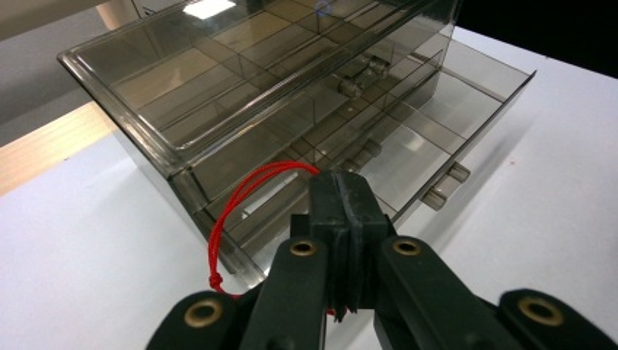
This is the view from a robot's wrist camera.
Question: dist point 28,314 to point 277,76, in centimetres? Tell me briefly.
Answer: Roughly 21.3cm in a straight line.

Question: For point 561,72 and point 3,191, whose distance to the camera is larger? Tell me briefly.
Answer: It's point 561,72.

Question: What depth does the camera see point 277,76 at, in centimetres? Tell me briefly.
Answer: The depth is 16.7cm.

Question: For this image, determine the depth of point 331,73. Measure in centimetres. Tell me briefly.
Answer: I'd say 16.6cm.

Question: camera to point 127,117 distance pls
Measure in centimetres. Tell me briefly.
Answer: Approximately 14.5cm.

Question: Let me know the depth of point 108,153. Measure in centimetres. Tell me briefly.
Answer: Around 27.5cm.

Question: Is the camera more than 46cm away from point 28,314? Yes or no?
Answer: No

